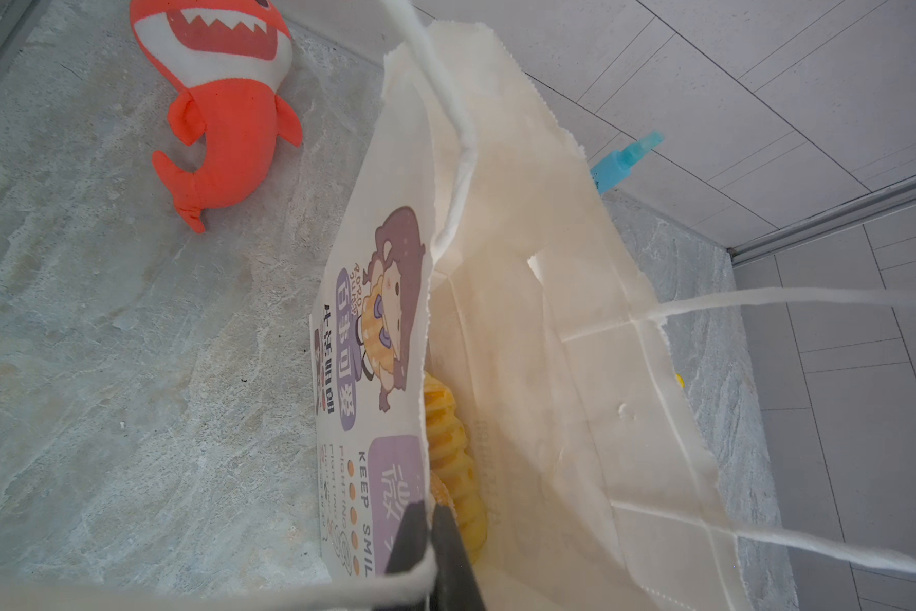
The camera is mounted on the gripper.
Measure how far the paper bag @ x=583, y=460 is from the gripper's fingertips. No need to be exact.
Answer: 6 in
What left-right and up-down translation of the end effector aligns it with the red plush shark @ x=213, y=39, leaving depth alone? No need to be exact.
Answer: 7 in left, 6 in up
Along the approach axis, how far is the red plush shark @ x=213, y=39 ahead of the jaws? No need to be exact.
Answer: 11 in
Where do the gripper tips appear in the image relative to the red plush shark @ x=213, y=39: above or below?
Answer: below
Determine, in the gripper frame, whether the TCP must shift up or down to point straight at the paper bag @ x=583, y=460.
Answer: down
